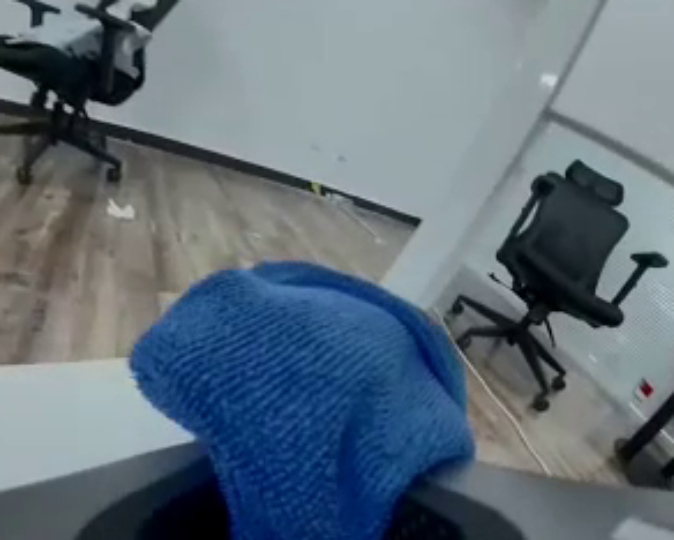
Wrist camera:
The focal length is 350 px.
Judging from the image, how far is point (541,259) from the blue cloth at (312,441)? 63.9 in
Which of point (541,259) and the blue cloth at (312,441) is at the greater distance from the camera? Point (541,259)
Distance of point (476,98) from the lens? 109.1 in
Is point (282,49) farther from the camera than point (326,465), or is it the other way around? Point (282,49)
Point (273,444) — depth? 2.5 in
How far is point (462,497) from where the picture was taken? 2.8 in
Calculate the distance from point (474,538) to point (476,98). 131.2 in
